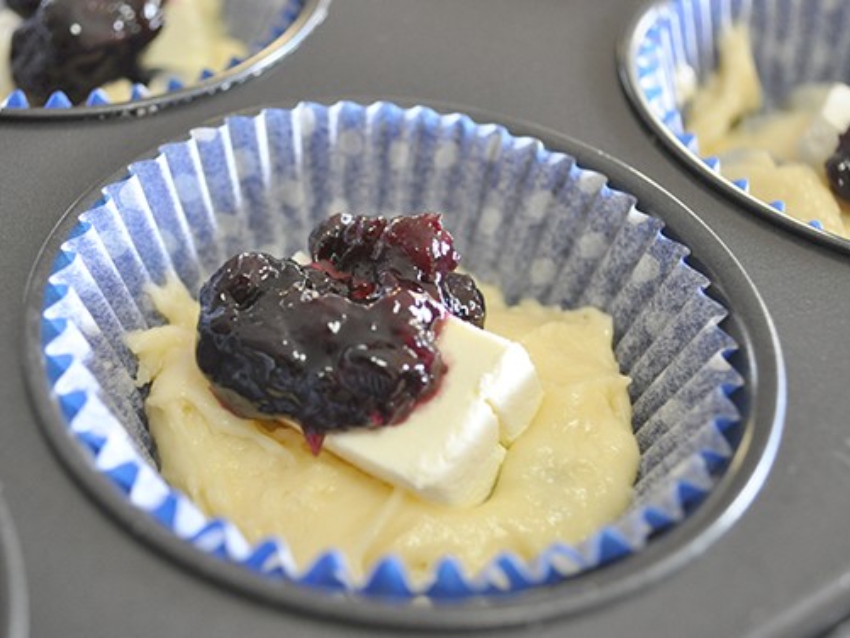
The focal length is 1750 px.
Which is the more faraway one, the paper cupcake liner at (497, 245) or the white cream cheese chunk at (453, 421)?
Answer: the paper cupcake liner
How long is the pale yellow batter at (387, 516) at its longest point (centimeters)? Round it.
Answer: about 5 centimeters
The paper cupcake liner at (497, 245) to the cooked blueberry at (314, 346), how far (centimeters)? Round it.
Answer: about 4 centimeters
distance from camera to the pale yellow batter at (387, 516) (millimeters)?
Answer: about 162 millimeters
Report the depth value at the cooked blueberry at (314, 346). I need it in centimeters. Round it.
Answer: about 16 centimeters
